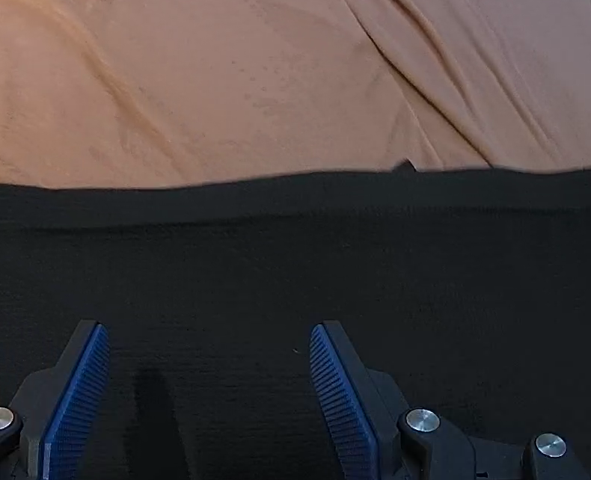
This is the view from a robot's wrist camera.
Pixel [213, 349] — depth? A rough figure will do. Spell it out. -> sixteen centimetres
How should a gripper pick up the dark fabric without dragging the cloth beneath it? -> Pinch just the dark fabric lightly near its edge and lift it slowly straight up.
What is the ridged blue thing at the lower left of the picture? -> A gripper finger's pad
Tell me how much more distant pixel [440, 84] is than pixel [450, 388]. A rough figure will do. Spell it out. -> nine centimetres
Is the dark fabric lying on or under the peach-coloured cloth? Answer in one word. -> On
